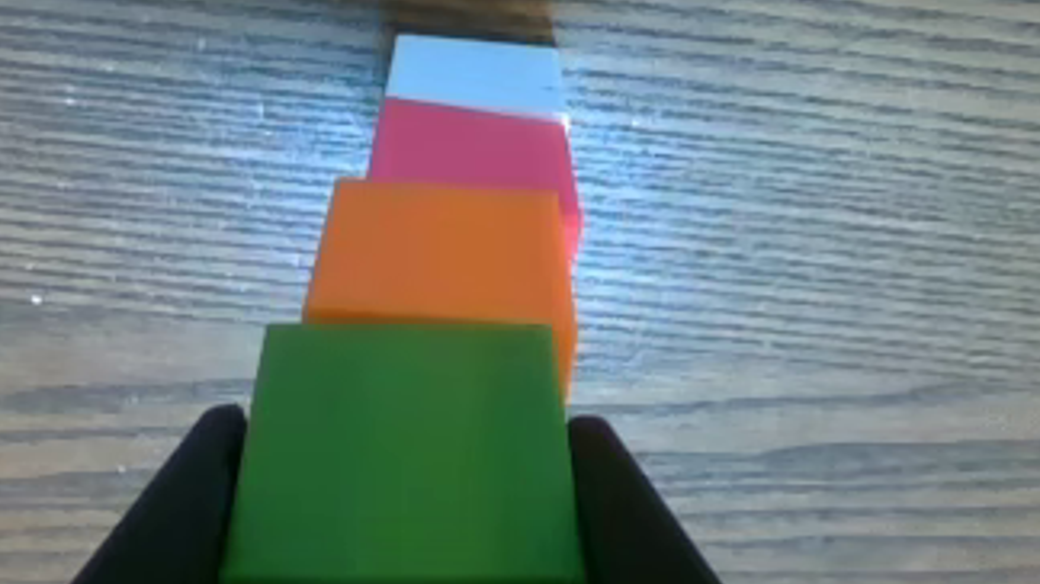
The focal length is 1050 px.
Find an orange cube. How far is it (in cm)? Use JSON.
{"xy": [441, 251], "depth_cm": 11.0}
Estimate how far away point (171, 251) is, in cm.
18.7
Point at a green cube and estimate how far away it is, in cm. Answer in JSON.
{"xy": [406, 534], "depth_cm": 8.0}
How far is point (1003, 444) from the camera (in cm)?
19.8
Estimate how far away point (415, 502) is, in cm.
8.3
